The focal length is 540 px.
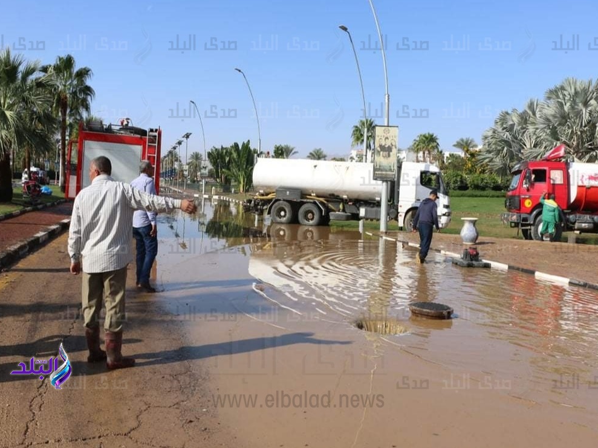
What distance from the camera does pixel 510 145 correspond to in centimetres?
3849

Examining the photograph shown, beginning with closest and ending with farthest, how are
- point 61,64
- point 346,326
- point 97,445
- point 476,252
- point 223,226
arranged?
point 97,445, point 346,326, point 476,252, point 223,226, point 61,64

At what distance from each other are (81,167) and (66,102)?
25.8 meters

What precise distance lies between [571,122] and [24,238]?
2877 centimetres

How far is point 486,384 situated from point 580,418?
33.2 inches

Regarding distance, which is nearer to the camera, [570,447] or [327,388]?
[570,447]

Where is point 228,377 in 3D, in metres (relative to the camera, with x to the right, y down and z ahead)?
(-0.63, 1.38, 4.88)

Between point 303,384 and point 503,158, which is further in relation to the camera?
point 503,158

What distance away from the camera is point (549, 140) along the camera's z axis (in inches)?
1260

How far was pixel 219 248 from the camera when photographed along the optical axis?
14.7m

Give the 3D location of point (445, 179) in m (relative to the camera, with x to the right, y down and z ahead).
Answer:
(14.69, -4.44, 54.49)

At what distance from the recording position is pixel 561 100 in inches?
1247

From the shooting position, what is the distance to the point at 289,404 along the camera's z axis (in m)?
4.37

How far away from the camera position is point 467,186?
5457 centimetres

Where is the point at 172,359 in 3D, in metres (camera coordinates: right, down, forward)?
(-1.23, 1.33, 5.30)

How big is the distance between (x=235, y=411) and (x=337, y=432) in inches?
32.3

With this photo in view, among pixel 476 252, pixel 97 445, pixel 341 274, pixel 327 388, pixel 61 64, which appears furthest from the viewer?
pixel 61 64

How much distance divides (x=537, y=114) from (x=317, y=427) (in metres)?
34.1

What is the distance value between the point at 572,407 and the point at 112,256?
414cm

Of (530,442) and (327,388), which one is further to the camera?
(327,388)

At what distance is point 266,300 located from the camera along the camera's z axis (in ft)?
27.2

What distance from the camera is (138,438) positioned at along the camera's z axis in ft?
11.9

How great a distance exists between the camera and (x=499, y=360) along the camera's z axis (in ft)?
18.8
